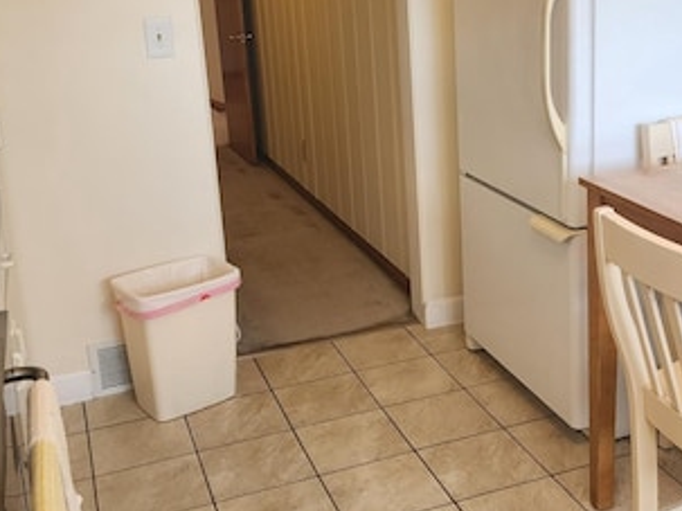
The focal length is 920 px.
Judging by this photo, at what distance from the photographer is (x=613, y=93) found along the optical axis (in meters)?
2.45

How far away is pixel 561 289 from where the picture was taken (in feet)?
8.84

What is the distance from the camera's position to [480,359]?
3.45 metres

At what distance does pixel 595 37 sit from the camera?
2395 mm

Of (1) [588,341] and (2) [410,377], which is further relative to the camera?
(2) [410,377]

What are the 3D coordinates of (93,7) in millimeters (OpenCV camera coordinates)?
(-806, -814, 3054)

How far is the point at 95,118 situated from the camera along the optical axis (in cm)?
317

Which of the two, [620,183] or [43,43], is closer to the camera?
[620,183]

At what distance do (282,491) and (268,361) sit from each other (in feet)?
2.90

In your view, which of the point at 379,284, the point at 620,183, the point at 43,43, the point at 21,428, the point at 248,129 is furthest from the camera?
the point at 248,129

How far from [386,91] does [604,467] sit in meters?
1.98

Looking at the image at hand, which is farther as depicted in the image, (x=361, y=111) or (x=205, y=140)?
(x=361, y=111)

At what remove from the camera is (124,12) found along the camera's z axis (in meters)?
3.09

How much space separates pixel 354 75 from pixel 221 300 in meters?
1.55

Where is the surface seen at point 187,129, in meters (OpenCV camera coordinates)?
(-0.53, -0.44, 3.26)

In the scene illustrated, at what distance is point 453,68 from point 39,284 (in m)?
1.65

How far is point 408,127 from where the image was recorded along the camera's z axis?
11.4 feet

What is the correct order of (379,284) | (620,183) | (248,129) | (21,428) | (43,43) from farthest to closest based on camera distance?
(248,129)
(379,284)
(43,43)
(620,183)
(21,428)

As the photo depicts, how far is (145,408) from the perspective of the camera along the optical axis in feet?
10.8

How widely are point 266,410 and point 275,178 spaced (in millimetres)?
3171

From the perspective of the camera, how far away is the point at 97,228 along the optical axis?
10.8ft

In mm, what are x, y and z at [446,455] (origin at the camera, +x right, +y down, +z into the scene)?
(325, 600, 2845)

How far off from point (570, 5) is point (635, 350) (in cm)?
99
